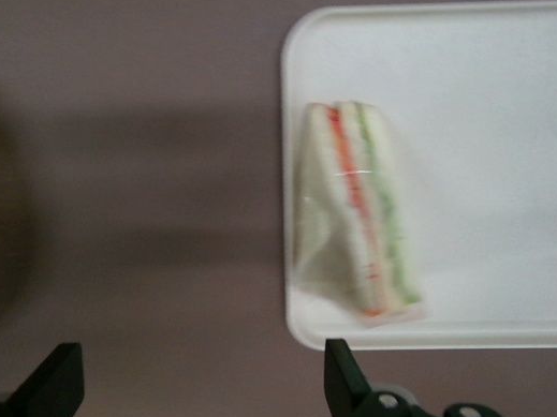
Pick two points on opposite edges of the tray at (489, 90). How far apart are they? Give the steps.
Real size ≈ 27.4 cm
Opposite edges: (443, 4), (446, 347)
Apparent size = √((446 − 443)² + (347 − 4)²) = 343 px
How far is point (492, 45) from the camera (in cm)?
28.7
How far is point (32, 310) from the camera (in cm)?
36.6
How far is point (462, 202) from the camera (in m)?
0.321
